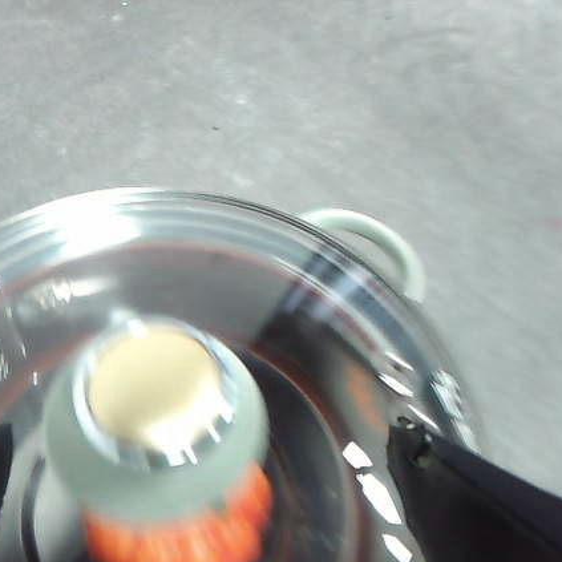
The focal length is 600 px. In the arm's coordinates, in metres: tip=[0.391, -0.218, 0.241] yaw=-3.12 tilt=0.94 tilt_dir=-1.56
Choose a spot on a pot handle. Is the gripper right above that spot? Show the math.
Pot handle: pixel (399, 254)
Going straight down, the gripper lands at: (199, 515)
Error right in the picture ≈ 0.097 m
Error up in the picture ≈ 0.137 m
Picture right, in the arm's axes = (cos(yaw), sin(yaw)) = (cos(-3.12), sin(-3.12)) = (-1.000, -0.022)
Picture up, in the arm's axes = (-sin(yaw), cos(yaw)) = (0.022, -1.000)
Move = error right × picture right + error up × picture up = 0.097 × (-1.000, -0.022) + 0.137 × (0.022, -1.000) = (-0.094, -0.139) m
Goal = tip + move = (0.391, -0.218) + (-0.094, -0.139) = (0.297, -0.357) m
Length of the move = √((-0.094)² + (-0.139)²) = 0.168 m
Lined up (within 0.02 m)? 0.168 ≥ 0.02, so no
